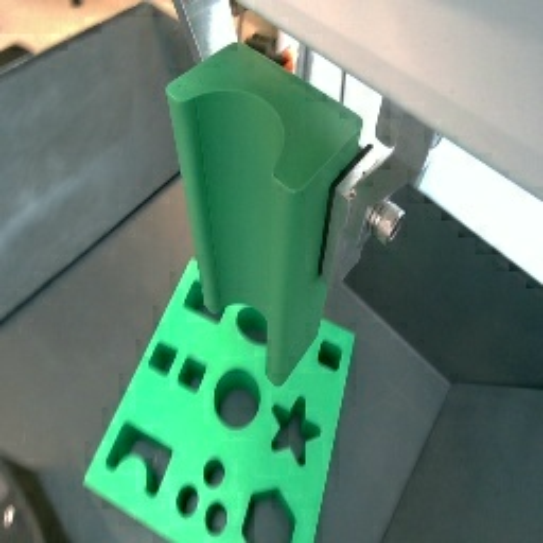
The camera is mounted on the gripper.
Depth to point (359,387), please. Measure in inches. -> Approximately 17.1 in.
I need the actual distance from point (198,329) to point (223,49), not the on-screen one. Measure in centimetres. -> Approximately 30.9 cm.
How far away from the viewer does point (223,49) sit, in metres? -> Approximately 0.132 m.
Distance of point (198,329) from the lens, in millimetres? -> Approximately 408 mm.
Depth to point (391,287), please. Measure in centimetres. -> Approximately 45.0 cm.
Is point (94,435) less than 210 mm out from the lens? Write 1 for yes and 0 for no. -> 0
